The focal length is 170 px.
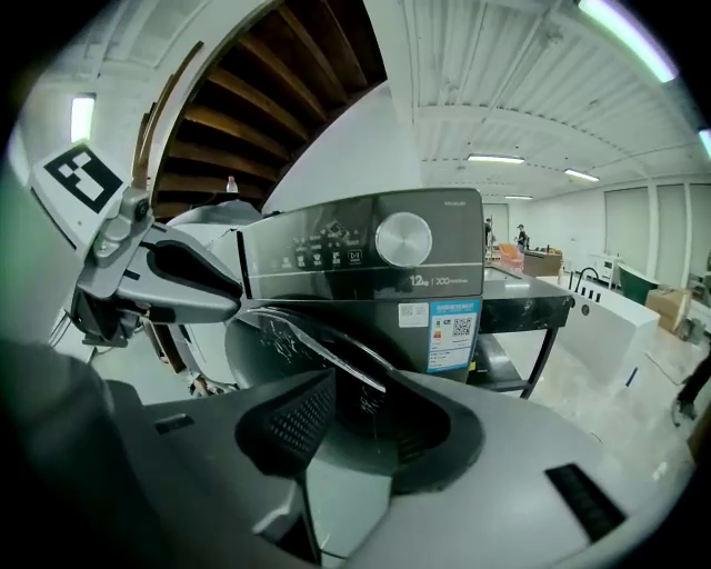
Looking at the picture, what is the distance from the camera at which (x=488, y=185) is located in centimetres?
383.4

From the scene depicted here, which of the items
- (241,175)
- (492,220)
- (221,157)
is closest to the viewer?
(221,157)

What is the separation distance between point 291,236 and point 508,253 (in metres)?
5.76

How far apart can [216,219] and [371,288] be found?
818 mm

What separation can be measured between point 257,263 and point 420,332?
295 mm

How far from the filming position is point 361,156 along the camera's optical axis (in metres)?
1.56

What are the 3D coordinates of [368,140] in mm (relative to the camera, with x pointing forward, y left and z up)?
(1501, -120, 1582)

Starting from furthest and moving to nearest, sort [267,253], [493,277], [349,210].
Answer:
[493,277], [267,253], [349,210]

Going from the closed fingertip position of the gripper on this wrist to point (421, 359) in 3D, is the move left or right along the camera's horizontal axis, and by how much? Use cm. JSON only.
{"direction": "right", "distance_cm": 10.5}

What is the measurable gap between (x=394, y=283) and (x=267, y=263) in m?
0.21

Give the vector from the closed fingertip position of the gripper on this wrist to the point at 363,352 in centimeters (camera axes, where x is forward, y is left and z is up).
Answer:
(6.6, -1.4, -1.9)

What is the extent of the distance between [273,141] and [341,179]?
837 mm

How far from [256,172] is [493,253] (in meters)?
5.99

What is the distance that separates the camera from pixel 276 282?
0.27m

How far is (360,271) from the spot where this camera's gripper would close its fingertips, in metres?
0.14

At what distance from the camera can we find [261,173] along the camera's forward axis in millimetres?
1513

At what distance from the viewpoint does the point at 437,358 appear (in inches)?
9.05

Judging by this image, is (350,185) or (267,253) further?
(350,185)

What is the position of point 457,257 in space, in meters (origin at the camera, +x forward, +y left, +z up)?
(0.194, -0.127, 0.036)

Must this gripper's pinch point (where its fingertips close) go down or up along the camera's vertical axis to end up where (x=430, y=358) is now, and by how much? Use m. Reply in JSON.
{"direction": "down", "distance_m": 0.057}

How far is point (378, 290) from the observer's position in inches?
8.92

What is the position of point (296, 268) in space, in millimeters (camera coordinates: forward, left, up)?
(254, 95, 27)

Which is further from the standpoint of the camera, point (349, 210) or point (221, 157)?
point (221, 157)

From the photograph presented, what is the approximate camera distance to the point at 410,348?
23.5cm

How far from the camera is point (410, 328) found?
22.8 centimetres

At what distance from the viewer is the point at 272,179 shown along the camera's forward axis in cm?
168.2

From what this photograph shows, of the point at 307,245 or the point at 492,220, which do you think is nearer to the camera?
the point at 307,245
